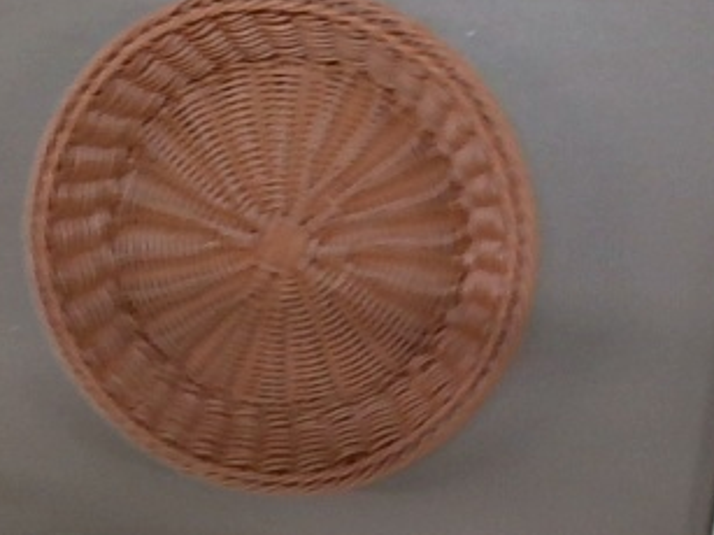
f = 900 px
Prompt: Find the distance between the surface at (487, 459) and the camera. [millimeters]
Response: Around 585mm

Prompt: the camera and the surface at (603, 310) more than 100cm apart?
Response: No

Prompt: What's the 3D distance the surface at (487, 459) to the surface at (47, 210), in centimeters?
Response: Around 31.4cm

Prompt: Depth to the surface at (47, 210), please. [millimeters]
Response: Around 521mm

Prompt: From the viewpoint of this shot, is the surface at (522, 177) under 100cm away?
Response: Yes

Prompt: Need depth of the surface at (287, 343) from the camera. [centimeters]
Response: Around 56.6cm

